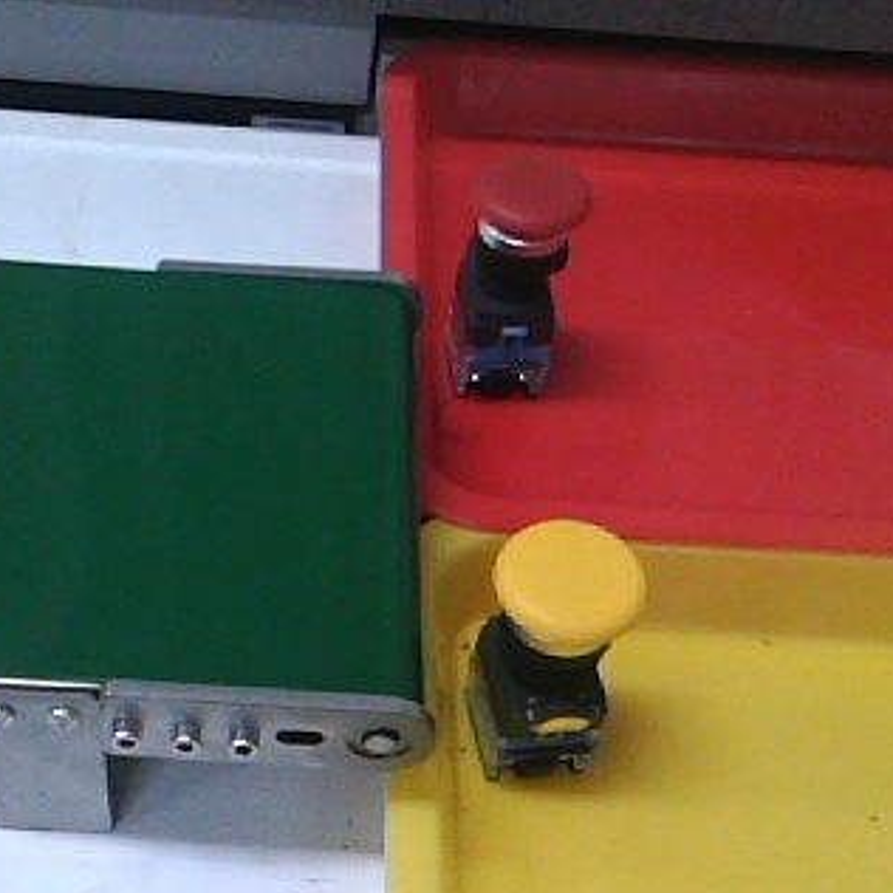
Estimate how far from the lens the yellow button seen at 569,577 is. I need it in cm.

It's roughly 34.6 cm from the lens.

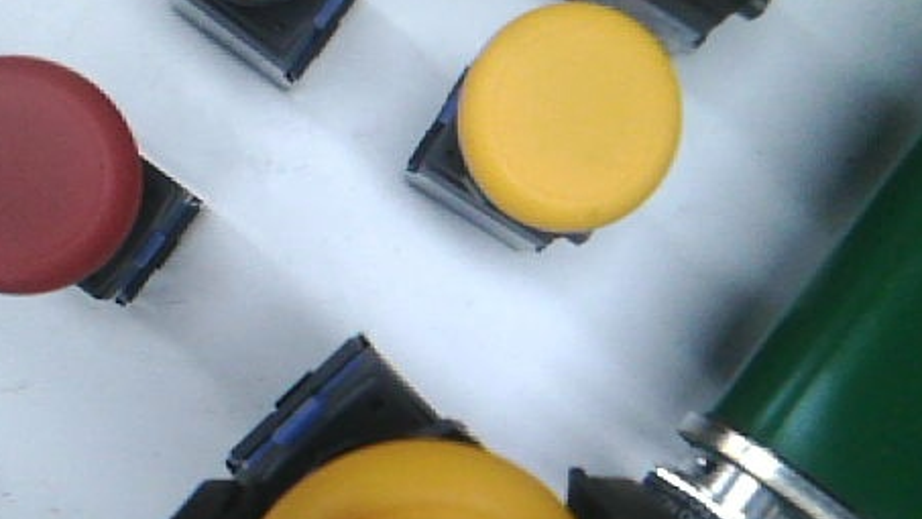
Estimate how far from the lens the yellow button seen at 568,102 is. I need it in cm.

It's roughly 16.7 cm from the lens.

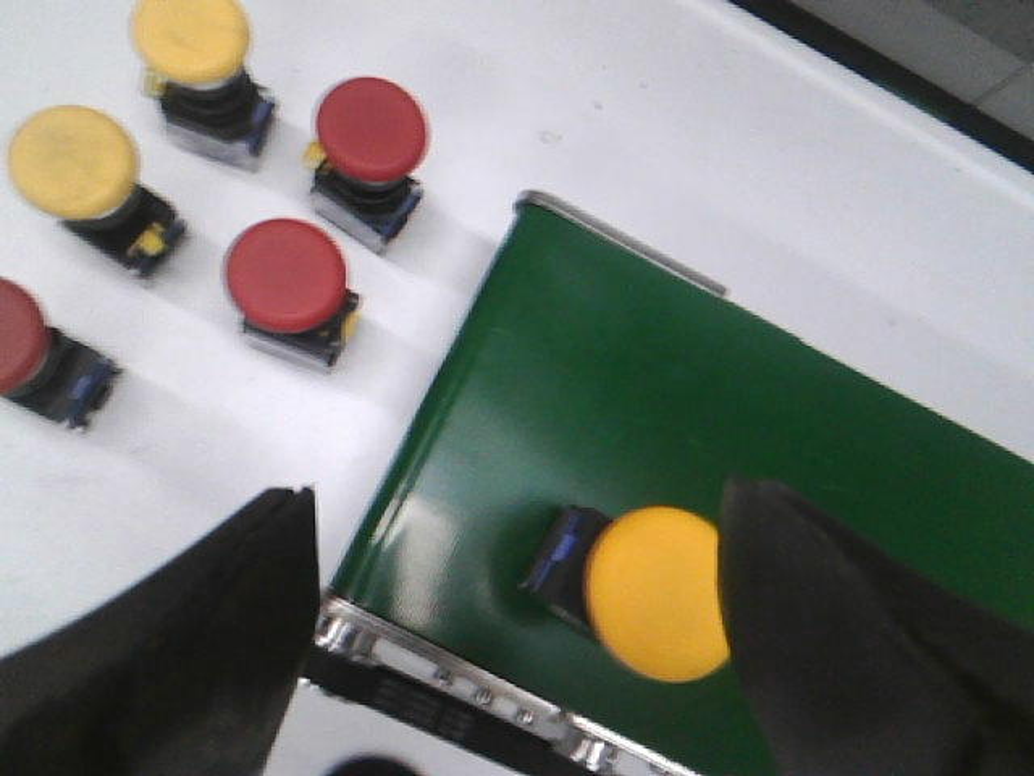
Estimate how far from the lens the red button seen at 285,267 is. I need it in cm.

It's roughly 25.3 cm from the lens.

